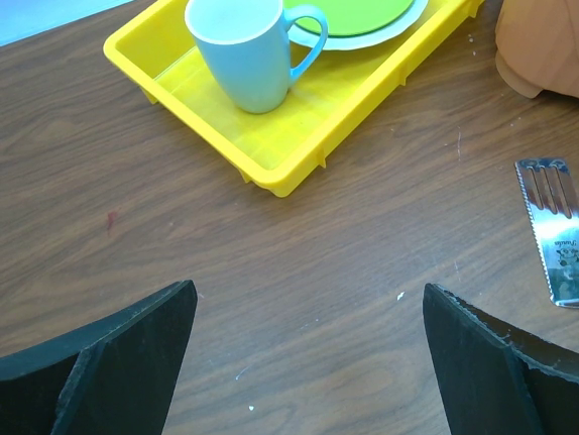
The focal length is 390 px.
<question>Identify whether the solid spatula at (566,248) is left or right of the gripper in the image.</question>
<answer>right</answer>
<question>Identify whether the cup is left or right of the gripper in the image.</question>
<answer>left</answer>
<question>How far does the arm still need to advance before the fingertips are even with the solid spatula at (566,248)? Give it in cm. Number only.</question>
<answer>12.9</answer>
